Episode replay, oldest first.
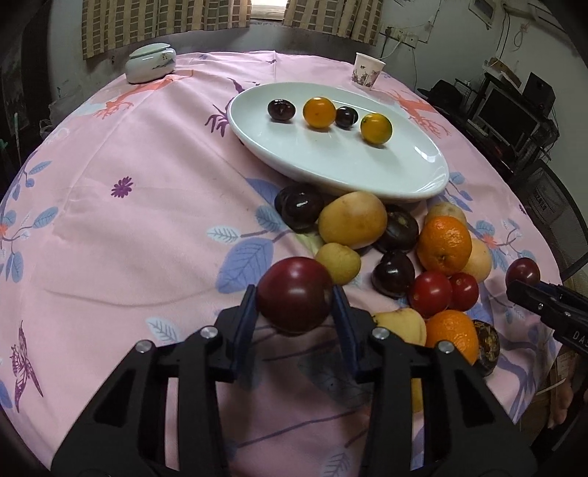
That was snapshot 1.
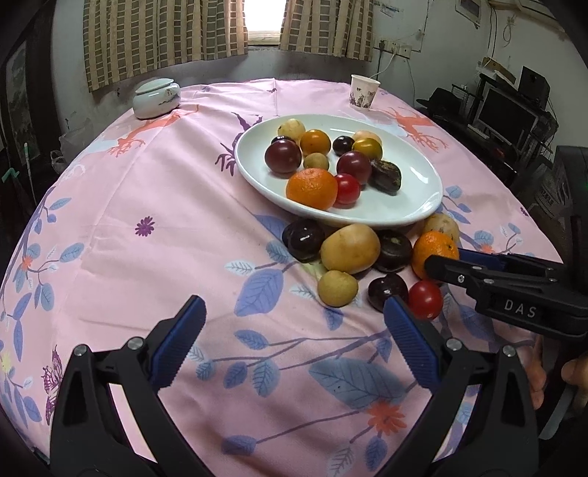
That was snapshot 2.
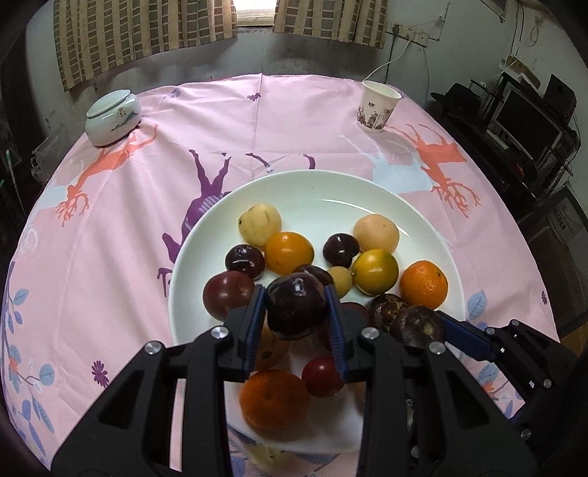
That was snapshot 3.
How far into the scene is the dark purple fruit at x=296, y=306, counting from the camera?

102mm.

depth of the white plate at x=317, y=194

236mm.

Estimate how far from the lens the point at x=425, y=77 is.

853mm.

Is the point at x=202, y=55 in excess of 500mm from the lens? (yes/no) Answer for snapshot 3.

Yes.

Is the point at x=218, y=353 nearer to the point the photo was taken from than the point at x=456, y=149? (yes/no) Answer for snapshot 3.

Yes.

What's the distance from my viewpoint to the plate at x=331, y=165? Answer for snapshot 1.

207mm.

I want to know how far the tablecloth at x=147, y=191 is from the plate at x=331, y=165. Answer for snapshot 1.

170mm.

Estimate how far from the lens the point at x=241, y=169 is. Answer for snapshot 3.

276mm.

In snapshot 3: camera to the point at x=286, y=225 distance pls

222mm.

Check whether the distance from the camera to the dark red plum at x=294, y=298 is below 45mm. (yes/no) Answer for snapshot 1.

No.

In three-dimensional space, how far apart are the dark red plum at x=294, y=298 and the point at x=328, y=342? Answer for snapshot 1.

40mm.

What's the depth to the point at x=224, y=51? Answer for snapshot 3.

713mm.

